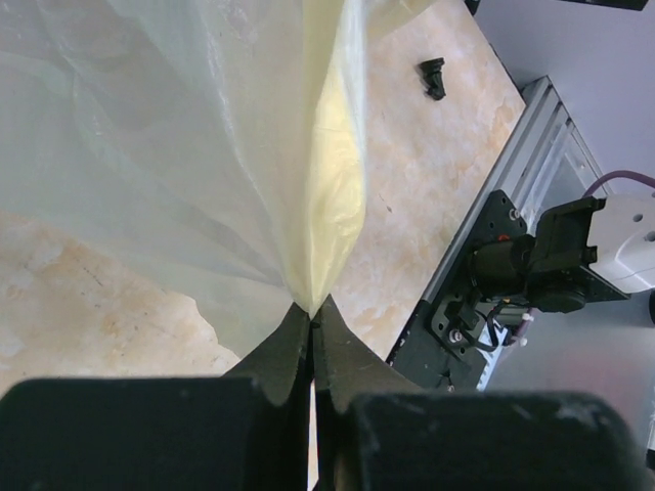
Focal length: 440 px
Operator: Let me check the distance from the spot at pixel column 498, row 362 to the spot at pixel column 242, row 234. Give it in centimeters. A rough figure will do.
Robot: ~35 centimeters
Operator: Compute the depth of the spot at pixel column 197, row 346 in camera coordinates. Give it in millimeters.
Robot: ~312 millimeters
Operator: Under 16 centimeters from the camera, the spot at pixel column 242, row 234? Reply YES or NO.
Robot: NO
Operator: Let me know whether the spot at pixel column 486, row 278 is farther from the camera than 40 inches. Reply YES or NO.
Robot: NO
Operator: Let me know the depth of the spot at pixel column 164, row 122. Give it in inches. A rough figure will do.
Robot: ~12 inches
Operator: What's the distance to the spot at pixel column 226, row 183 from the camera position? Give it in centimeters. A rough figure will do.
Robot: ~29 centimeters
